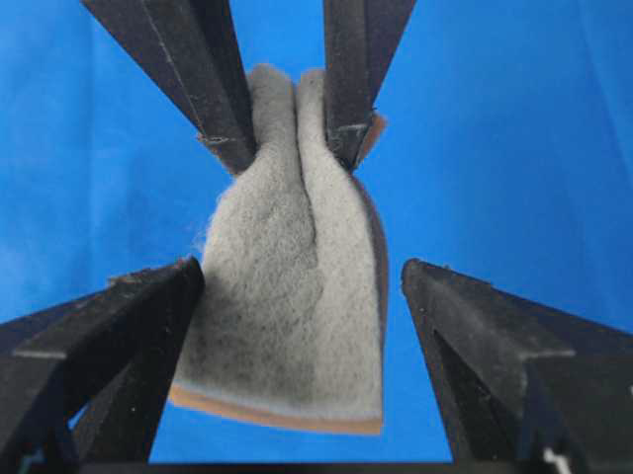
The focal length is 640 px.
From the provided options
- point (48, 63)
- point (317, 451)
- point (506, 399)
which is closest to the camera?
point (506, 399)

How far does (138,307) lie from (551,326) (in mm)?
71

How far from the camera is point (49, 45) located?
0.391 metres

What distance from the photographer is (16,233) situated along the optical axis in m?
0.345

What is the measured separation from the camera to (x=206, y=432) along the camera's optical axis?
302 mm

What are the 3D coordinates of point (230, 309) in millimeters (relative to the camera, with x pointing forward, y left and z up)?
(167, 21, -17)

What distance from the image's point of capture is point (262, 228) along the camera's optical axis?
6.38 inches

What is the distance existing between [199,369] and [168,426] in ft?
0.504

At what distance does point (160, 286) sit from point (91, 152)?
10.06 inches

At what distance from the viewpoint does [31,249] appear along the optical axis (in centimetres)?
34.1

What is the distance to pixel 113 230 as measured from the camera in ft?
1.123

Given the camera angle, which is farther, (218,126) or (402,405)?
(402,405)

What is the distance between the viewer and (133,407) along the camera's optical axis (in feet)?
0.414

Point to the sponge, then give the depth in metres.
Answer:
[292,286], 0.161 metres

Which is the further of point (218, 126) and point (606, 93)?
point (606, 93)

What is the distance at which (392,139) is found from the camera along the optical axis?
1.165 ft

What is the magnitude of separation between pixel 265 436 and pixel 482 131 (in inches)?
7.82

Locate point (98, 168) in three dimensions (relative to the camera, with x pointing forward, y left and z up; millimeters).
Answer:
(357, 119, 43)
